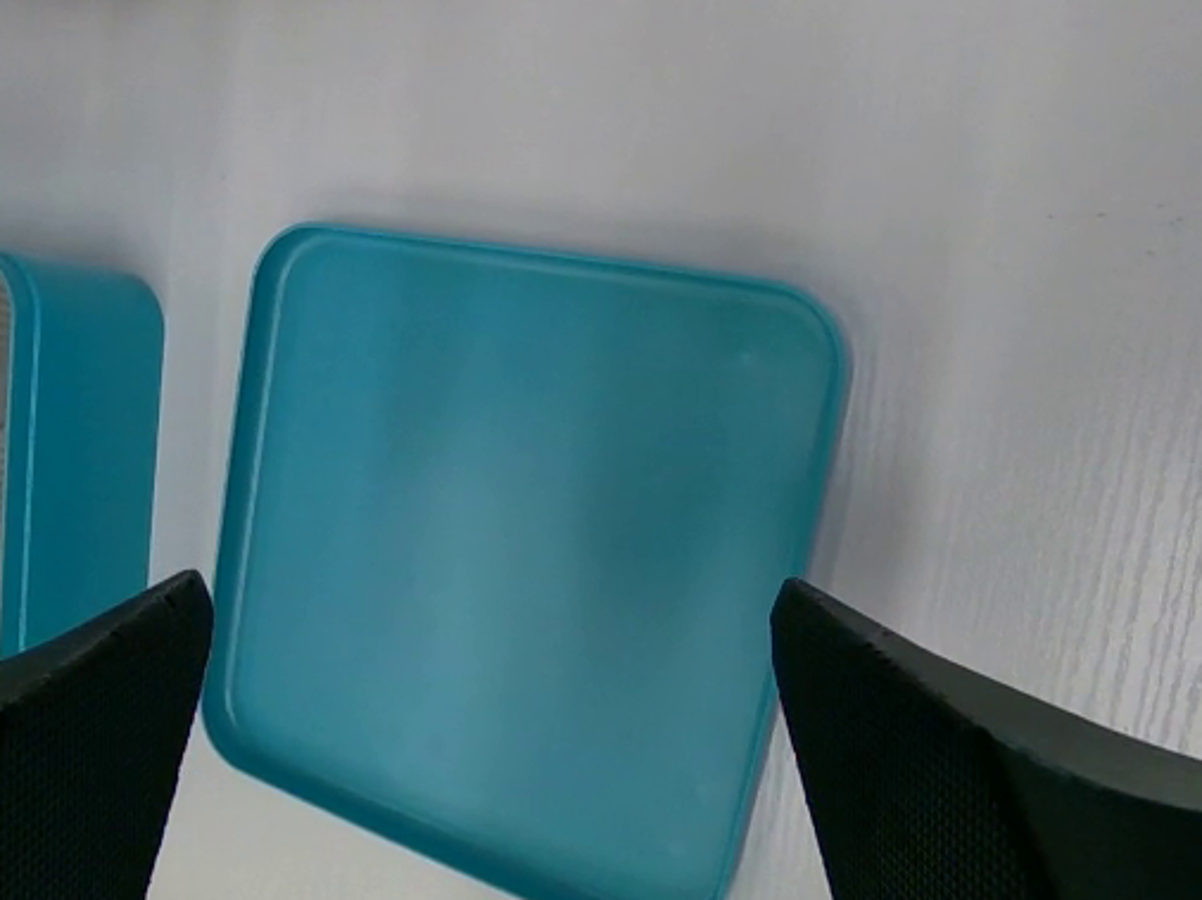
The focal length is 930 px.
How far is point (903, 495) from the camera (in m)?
0.231
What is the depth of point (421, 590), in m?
0.292
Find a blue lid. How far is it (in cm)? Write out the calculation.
Location: (526, 485)
Edges: (474, 874), (560, 258)
Span in the image = √((560 - 474)² + (874 - 258)²) = 622 px
Physical span ≈ 18.7 cm
Depth = focal length · physical span / span in the image = 930 · 18.7 / 622 = 28.0 cm
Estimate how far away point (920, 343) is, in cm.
22.8
